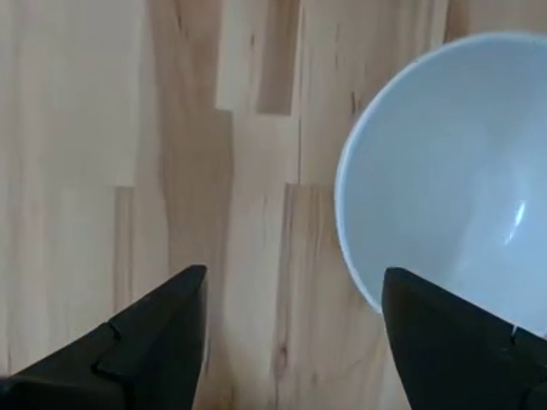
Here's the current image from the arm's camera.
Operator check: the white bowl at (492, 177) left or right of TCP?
Right

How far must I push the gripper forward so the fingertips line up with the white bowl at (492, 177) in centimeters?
Around 15.5 centimetres

